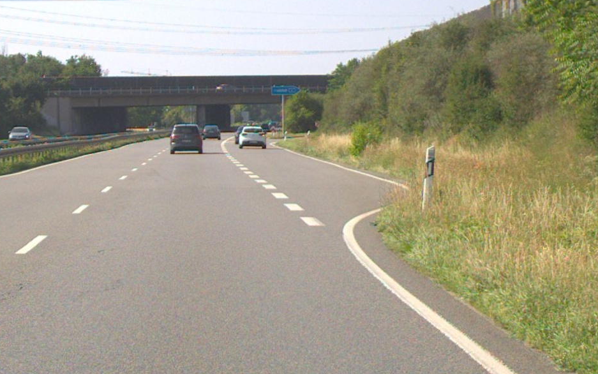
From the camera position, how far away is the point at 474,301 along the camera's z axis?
1888cm

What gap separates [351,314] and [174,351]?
3.13m

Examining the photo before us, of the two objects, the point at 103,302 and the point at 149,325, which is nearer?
the point at 149,325

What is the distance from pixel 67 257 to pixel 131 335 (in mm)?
8563

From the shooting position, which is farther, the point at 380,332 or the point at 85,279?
the point at 85,279

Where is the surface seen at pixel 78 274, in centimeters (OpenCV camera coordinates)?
(-219, 86, 2164)

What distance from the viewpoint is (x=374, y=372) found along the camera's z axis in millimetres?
13581

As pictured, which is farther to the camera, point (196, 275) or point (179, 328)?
point (196, 275)

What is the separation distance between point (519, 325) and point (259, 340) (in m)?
2.12

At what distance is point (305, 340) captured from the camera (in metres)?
15.5

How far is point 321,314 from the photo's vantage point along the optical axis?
17.5m

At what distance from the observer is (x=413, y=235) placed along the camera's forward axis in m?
28.2

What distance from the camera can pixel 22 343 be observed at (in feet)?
49.7

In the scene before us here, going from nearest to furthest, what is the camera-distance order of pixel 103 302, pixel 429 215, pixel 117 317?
pixel 117 317
pixel 103 302
pixel 429 215

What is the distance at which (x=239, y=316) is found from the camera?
679 inches

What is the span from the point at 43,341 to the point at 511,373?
3.46 m

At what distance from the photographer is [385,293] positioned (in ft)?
64.2

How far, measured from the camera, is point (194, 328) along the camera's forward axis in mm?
16258

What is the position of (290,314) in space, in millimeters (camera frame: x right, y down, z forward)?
(-66, 1010, 17476)

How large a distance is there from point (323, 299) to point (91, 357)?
17.0 feet

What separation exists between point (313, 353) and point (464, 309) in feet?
12.4

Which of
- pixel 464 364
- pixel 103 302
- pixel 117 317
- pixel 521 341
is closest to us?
pixel 464 364

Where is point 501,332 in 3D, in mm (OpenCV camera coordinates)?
(1485, 1066, 16197)
